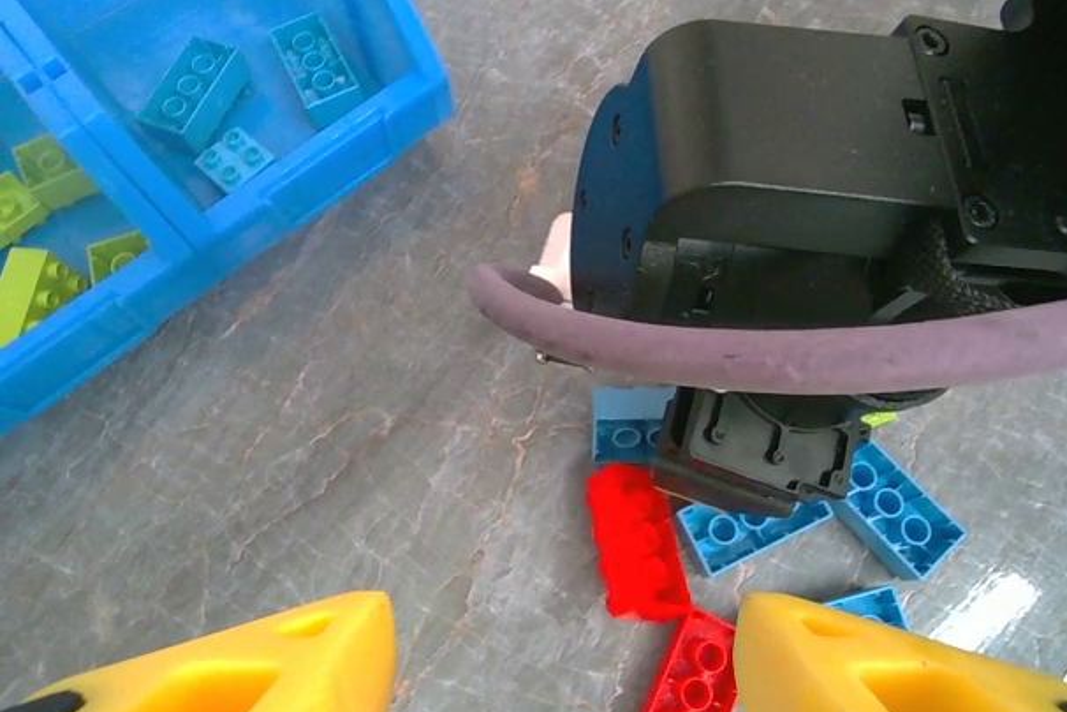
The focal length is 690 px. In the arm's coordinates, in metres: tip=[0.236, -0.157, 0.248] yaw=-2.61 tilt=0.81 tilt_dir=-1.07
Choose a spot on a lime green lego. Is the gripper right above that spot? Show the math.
Lime green lego: pixel (57, 180)
Spot straight below the gripper: (553, 626)
Error right in the picture ~ -0.269 m
Error up in the picture ~ 0.225 m
Picture right, in the arm's axes = (cos(yaw), sin(yaw)) = (cos(-2.61), sin(-2.61)) = (-0.862, -0.507)
Picture up, in the arm's axes = (-sin(yaw), cos(yaw)) = (0.507, -0.862)
Move = error right * picture right + error up * picture up = -0.269 * (-0.862, -0.507) + 0.225 * (0.507, -0.862) = (0.346, -0.058) m
Goal = tip + move = (0.236, -0.157) + (0.346, -0.058) = (0.582, -0.215) m
Distance to move = sqrt(0.346**2 + (-0.058)**2) = 0.351 m
Lined up (within 0.02 m)? 0.351 >= 0.02, so no
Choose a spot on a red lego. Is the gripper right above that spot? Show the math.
Red lego: pixel (631, 515)
Spot straight below the gripper: (553, 626)
Error right in the picture ~ 0.035 m
Error up in the picture ~ 0.046 m
Picture right, in the arm's axes = (cos(yaw), sin(yaw)) = (cos(-2.61), sin(-2.61)) = (-0.862, -0.507)
Picture up, in the arm's axes = (-sin(yaw), cos(yaw)) = (0.507, -0.862)
Move = error right * picture right + error up * picture up = 0.035 * (-0.862, -0.507) + 0.046 * (0.507, -0.862) = (-0.007, -0.057) m
Goal = tip + move = (0.236, -0.157) + (-0.007, -0.057) = (0.229, -0.214) m
Distance to move = sqrt((-0.007)**2 + (-0.057)**2) = 0.057 m
Lined up (within 0.02 m)? 0.057 >= 0.02, so no
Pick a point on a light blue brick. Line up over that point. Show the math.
Light blue brick: pixel (893, 515)
Spot straight below the gripper: (553, 626)
Error right in the picture ~ 0.153 m
Error up in the picture ~ 0.046 m
Picture right, in the arm's axes = (cos(yaw), sin(yaw)) = (cos(-2.61), sin(-2.61)) = (-0.862, -0.507)
Picture up, in the arm's axes = (-sin(yaw), cos(yaw)) = (0.507, -0.862)
Move = error right * picture right + error up * picture up = 0.153 * (-0.862, -0.507) + 0.046 * (0.507, -0.862) = (-0.109, -0.117) m
Goal = tip + move = (0.236, -0.157) + (-0.109, -0.117) = (0.127, -0.274) m
Distance to move = sqrt((-0.109)**2 + (-0.117)**2) = 0.160 m
Lined up already (within 0.02 m)? 0.160 >= 0.02, so no
